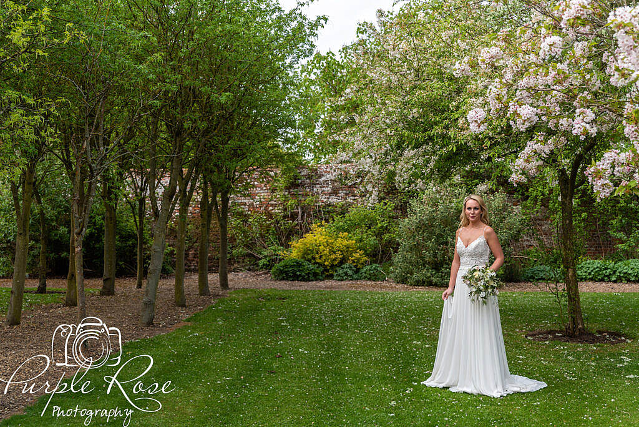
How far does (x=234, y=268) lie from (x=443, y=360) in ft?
49.6

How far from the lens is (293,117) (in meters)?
12.2

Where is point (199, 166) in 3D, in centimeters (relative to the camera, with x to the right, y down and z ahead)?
(-273, -108, 1170)

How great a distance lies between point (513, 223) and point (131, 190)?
40.2 feet

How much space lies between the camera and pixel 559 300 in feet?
28.1

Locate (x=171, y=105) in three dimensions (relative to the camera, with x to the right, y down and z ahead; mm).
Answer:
(-2933, -2139, 10164)

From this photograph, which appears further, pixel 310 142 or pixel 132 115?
pixel 310 142

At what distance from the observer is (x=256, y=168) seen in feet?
49.4

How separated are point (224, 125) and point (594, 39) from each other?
7.34m

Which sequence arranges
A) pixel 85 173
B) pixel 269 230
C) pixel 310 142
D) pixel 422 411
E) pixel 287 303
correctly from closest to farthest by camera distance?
pixel 422 411
pixel 85 173
pixel 287 303
pixel 269 230
pixel 310 142

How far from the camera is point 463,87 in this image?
31.4 feet

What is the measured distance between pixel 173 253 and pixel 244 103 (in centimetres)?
1125

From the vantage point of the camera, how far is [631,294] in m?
13.3

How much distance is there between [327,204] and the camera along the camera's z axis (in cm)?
2084

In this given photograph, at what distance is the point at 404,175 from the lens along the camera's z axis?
39.0 feet

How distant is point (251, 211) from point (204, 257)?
7.90 m

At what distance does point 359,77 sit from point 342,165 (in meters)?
4.26

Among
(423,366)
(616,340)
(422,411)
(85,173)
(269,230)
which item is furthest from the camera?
(269,230)

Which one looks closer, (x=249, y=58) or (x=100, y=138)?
(x=100, y=138)

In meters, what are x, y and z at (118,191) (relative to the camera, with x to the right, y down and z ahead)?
(-5.05, -0.56, 12.84)

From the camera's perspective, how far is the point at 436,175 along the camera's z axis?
11047mm

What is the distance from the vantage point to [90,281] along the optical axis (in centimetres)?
1736

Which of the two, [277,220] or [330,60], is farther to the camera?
[330,60]
